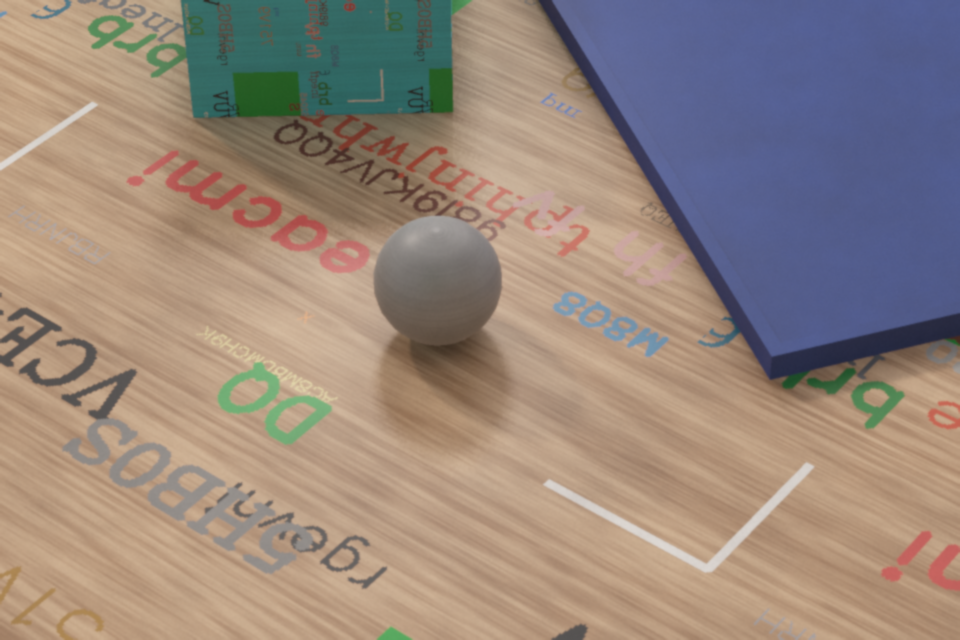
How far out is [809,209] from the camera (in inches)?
35.53

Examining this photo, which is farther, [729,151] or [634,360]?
[729,151]

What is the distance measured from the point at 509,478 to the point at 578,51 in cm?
22.4

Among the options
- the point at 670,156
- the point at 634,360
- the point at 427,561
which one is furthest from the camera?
the point at 670,156

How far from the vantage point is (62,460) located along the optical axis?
32.12 inches

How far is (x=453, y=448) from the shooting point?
2.683 ft

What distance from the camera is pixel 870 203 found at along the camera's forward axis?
90.5 centimetres

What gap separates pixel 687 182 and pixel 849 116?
73 millimetres

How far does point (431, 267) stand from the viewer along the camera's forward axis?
32.53 inches

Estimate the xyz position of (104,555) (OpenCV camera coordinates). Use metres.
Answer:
(-0.115, 0.072, 0.784)

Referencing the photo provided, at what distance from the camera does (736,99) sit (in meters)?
0.952

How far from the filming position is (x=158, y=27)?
99.7 cm

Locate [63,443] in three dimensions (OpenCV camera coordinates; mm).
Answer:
(-134, 40, 822)

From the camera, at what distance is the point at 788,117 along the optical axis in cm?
94.3

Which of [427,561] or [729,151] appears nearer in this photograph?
[427,561]

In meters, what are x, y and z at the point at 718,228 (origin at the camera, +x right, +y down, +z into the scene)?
(0.083, -0.032, 0.895)

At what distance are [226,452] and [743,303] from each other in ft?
0.588

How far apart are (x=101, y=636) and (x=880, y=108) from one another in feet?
1.195

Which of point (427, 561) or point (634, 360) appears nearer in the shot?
point (427, 561)

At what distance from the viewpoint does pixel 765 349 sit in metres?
0.838

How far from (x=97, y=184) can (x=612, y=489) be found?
23.9 cm

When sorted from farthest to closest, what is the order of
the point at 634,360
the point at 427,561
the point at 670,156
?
the point at 670,156, the point at 634,360, the point at 427,561

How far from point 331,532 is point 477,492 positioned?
4.8 cm
